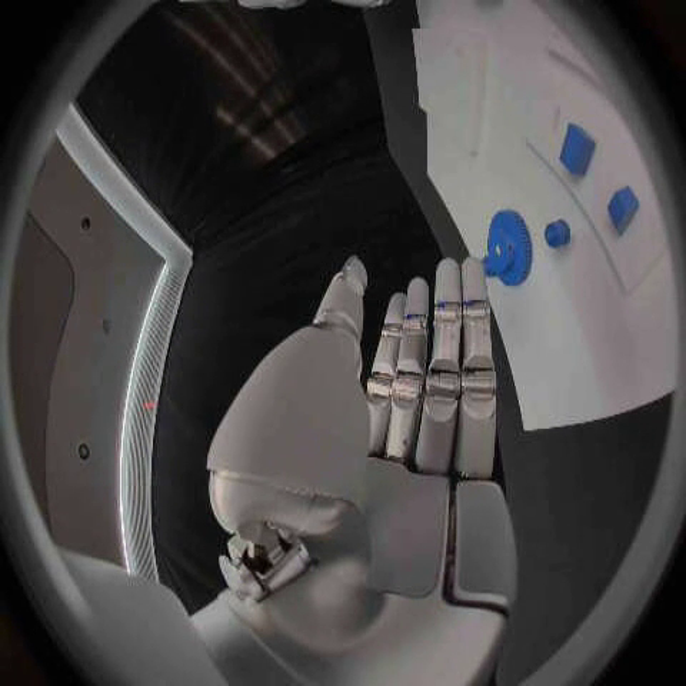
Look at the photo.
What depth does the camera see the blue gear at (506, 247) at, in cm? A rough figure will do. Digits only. 13
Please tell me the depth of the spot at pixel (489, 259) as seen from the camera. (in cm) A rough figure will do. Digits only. 17
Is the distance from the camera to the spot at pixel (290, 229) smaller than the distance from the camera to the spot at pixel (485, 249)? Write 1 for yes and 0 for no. 0
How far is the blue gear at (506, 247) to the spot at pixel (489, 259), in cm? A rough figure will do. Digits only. 3
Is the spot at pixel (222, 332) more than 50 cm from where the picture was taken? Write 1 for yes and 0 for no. 1
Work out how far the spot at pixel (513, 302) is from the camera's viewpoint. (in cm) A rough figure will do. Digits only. 16
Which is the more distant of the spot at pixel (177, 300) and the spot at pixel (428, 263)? spot at pixel (177, 300)
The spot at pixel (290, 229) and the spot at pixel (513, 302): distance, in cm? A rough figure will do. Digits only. 107
